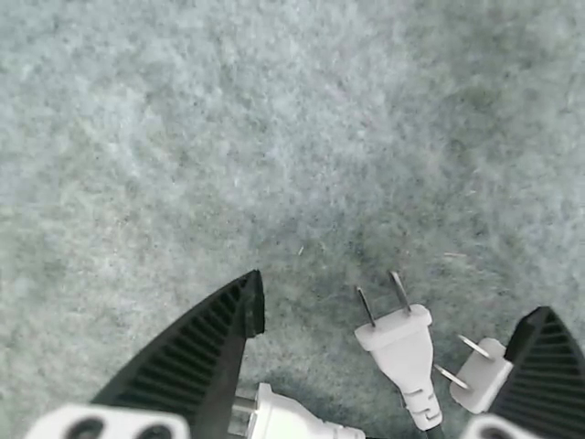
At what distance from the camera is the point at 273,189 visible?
13.4 cm

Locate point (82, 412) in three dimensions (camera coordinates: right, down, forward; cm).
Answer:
(-3.6, 3.4, 7.2)

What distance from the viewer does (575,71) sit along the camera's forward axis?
139mm

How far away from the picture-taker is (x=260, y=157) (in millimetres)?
132

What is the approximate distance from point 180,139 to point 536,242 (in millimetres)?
125

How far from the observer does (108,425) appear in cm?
7.1

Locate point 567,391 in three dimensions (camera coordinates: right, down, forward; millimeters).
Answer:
(57, 36, 84)

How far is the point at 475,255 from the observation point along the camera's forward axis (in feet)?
0.467

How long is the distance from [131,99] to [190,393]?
87mm

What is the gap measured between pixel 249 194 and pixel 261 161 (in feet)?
0.037

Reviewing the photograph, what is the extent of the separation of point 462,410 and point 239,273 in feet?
0.311

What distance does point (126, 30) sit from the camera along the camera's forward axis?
4.91 inches

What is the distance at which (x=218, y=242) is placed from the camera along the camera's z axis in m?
0.134

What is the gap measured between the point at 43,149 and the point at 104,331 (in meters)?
0.059

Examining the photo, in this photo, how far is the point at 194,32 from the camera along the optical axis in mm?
126

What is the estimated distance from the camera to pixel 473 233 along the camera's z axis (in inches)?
5.57

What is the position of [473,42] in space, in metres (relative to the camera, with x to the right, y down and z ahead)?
(0.060, -0.056, 0.135)
